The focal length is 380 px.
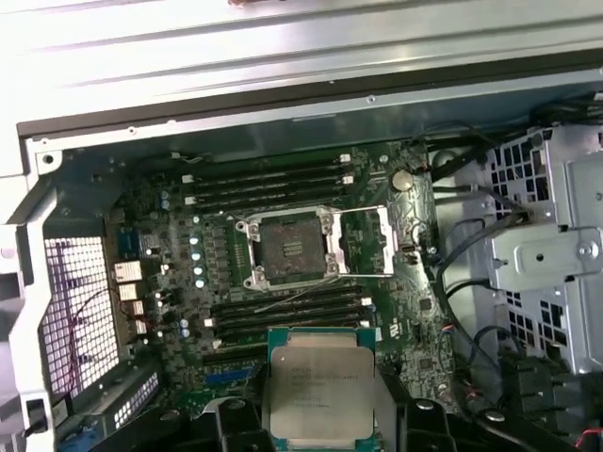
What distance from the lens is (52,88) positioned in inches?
14.80

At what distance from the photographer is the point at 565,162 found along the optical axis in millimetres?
286

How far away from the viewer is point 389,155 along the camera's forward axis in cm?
36.5

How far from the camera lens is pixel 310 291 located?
0.361m

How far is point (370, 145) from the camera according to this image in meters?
0.365

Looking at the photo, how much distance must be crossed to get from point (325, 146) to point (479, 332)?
9.12 inches

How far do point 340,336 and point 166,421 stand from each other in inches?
3.23

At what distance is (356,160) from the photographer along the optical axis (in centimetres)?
36.5

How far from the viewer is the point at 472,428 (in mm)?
105

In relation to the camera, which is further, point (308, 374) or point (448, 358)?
point (448, 358)

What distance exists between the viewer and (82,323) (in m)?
0.275

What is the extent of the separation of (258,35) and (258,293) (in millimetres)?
262

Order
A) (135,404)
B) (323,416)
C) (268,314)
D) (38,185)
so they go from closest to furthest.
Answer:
(323,416) < (38,185) < (135,404) < (268,314)

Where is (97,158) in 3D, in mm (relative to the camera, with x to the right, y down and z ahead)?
(-149, -53, 271)

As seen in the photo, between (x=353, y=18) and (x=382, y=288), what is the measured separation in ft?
0.913

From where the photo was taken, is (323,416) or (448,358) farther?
(448,358)

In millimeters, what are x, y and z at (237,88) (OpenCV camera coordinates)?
(-64, -146, 381)

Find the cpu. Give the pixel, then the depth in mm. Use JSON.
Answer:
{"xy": [318, 380], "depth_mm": 153}
